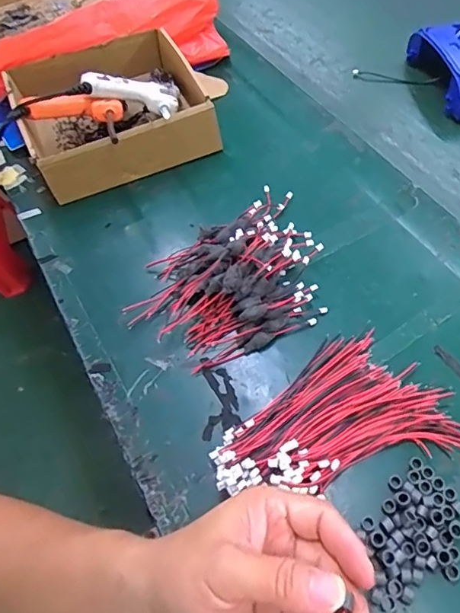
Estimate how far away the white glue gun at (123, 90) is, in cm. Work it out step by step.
Opposite edges: (81, 74), (179, 105)
Physical size ≈ 12.3 cm
Apparent size = √((179 − 81)² + (105 − 74)²) = 103 px
Focal length ≈ 490 px
Distance = focal length × physical size / apparent size = 490 × 12.3 / 103 = 58.5 cm
